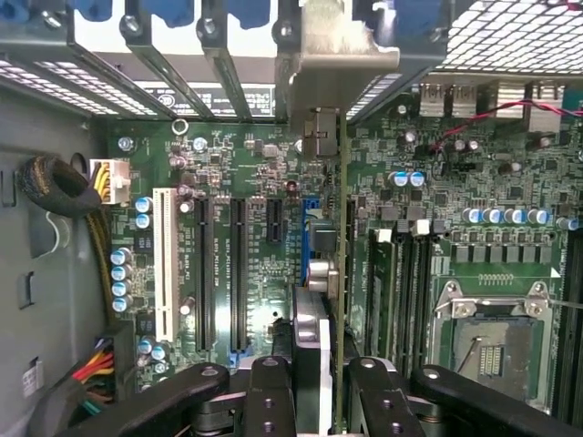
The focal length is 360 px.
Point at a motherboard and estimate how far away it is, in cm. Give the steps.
Pixel: (458, 229)
Edge pixels: (113, 241), (564, 265)
Span in the image = sqrt((564 - 113)^2 + (265 - 241)^2) = 452 px
Real span: about 27.2 cm
Distance = focal length * real span / span in the image = 360 * 27.2 / 452 = 21.7 cm
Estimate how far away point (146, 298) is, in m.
0.210
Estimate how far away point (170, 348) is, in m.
0.213
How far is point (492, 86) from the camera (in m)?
0.183
